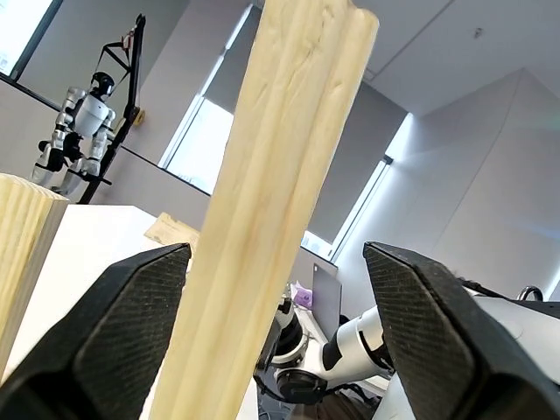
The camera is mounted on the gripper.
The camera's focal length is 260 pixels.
depth of the point at (227, 249):
14.1 cm
dist the point at (90, 364) to the point at (227, 249):
9.1 cm
camera depth of the point at (459, 297):
6.0 cm
